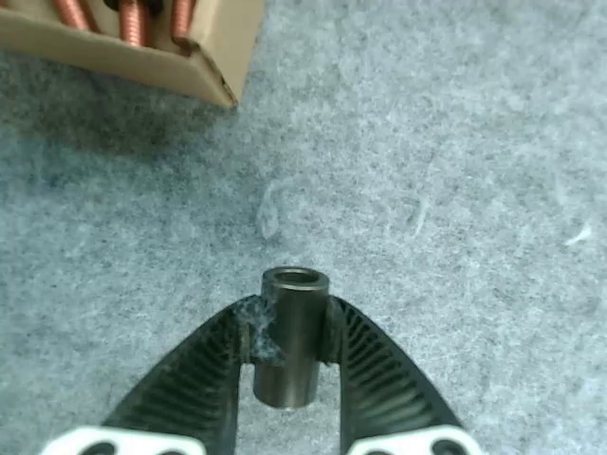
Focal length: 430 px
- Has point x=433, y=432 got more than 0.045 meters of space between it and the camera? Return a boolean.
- true
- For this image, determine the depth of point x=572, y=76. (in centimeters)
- About 15.3 centimeters.
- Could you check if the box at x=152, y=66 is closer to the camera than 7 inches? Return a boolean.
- true
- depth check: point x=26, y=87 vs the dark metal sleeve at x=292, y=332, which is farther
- The farther one is point x=26, y=87.
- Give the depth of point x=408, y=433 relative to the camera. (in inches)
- Looks like 3.1 inches.
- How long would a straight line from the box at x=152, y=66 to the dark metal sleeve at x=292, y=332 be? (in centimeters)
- The distance is about 8.1 centimeters.
